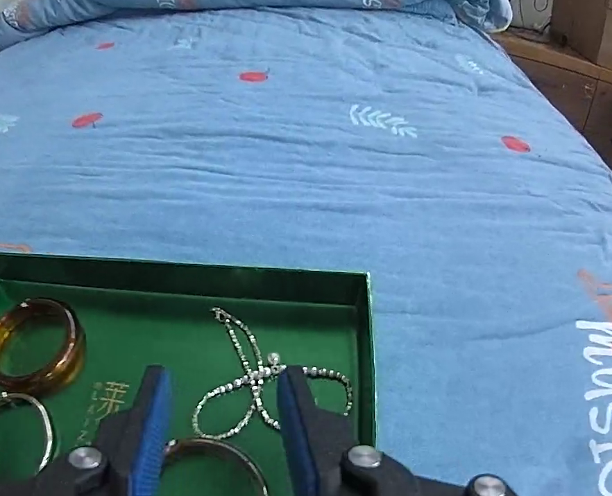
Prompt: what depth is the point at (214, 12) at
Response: 97.5 cm

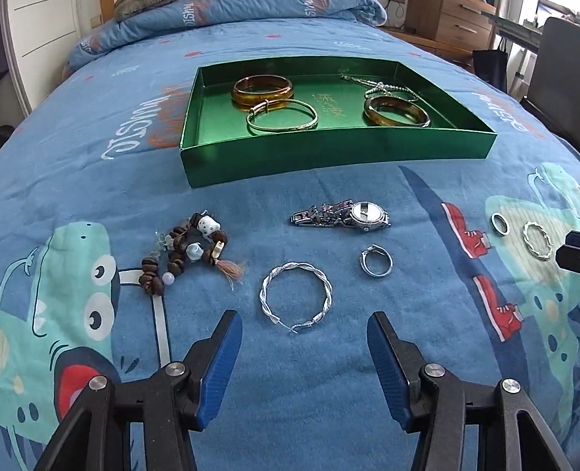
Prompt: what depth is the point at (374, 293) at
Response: 14.9 cm

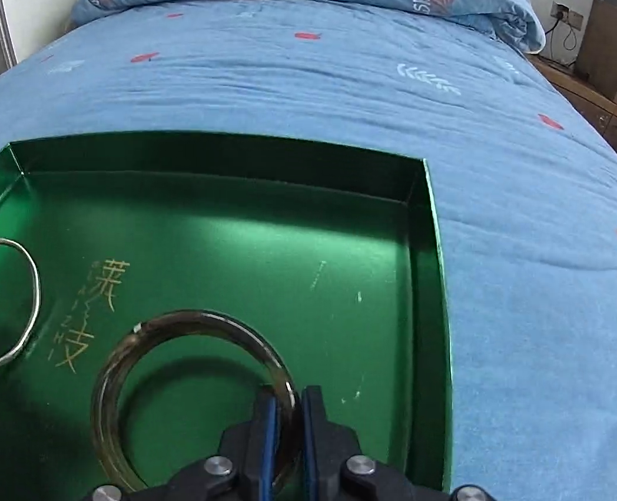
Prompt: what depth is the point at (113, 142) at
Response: 19.9 cm

